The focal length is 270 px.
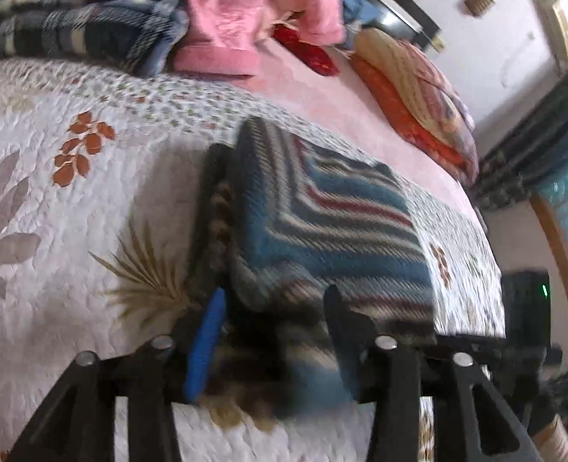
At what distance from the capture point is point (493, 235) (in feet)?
6.436

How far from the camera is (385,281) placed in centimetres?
20.5

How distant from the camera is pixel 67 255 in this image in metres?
0.151

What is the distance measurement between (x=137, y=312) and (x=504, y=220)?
9.079 ft

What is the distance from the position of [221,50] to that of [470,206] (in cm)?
107.9

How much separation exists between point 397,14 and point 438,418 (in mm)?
1898

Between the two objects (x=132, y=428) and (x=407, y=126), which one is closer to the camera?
(x=132, y=428)

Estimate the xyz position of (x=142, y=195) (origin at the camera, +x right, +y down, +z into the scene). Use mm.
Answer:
(-126, -32, 215)

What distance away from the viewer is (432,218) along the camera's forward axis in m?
0.553

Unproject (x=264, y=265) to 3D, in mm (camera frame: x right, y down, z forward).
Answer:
(-12, 22, 171)

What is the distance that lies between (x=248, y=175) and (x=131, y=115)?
6.63 inches

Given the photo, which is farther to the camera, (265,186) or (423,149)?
(423,149)

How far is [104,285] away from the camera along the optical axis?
160mm

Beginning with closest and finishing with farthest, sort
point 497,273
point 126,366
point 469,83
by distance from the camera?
point 126,366 < point 497,273 < point 469,83

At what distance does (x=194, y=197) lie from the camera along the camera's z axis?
0.247 meters

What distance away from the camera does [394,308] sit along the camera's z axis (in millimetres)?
197

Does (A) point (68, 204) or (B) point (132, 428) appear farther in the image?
(A) point (68, 204)

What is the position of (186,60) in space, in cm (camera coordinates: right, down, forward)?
(-13.8, -24.4, 31.0)

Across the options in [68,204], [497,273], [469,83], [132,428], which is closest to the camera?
[132,428]

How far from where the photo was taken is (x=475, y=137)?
2145 millimetres

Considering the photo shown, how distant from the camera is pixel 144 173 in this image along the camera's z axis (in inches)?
8.84

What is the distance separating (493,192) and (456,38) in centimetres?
141.5
